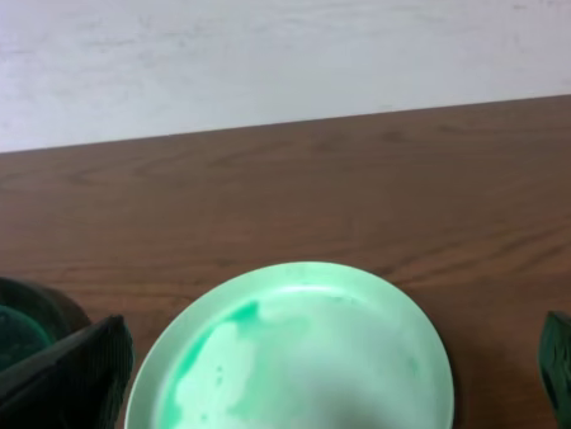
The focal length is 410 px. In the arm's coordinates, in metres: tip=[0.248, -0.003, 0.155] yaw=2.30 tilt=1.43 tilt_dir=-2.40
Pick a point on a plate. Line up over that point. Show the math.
Plate: at (303, 348)
Going straight down, the gripper lands: below the picture
Gap right in the picture ~ -0.035 m
Gap up in the picture ~ 0.121 m
Picture right, in the arm's axes = (cos(yaw), sin(yaw)) = (cos(2.30), sin(2.30)) = (-0.666, 0.746)
Picture up, in the arm's axes = (-sin(yaw), cos(yaw)) = (-0.746, -0.666)
Move = gap right * picture right + gap up * picture up = -0.035 * (-0.666, 0.746) + 0.121 * (-0.746, -0.666) = (-0.067, -0.107) m
Goal = tip + move = (0.248, -0.003) + (-0.067, -0.107) = (0.181, -0.110) m
Length of the move = sqrt((-0.067)**2 + (-0.107)**2) = 0.126 m
Lined up before moving (within 0.02 m)? 0.126 >= 0.02, so no
